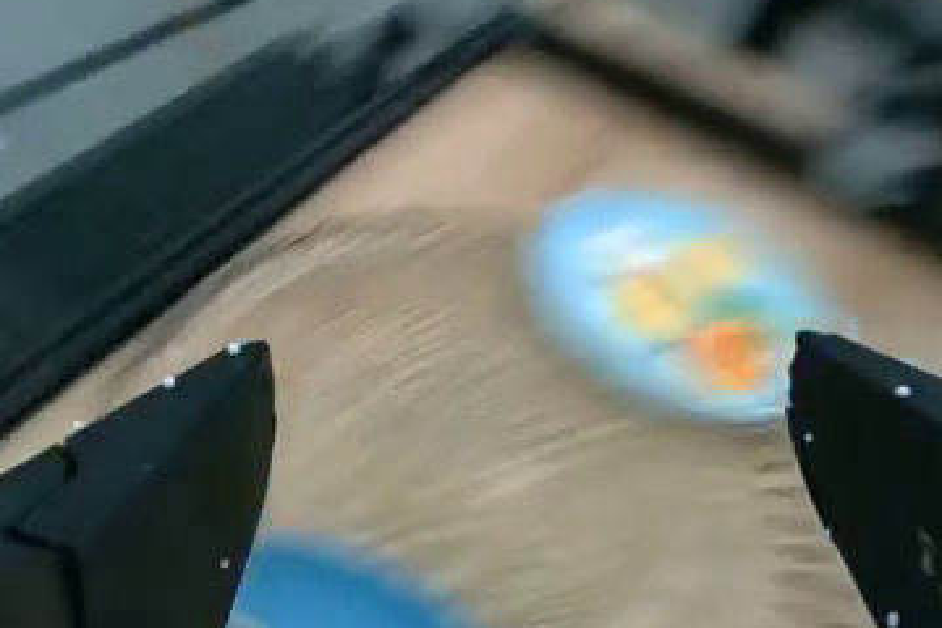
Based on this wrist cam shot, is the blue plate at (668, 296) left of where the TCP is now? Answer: no
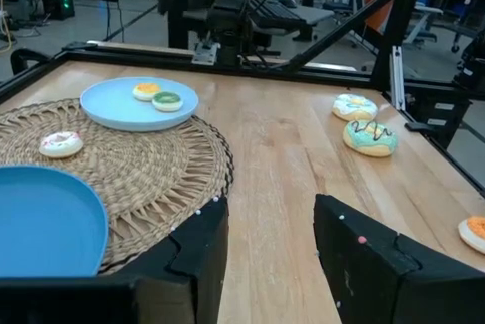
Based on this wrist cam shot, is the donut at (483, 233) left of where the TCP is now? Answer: no
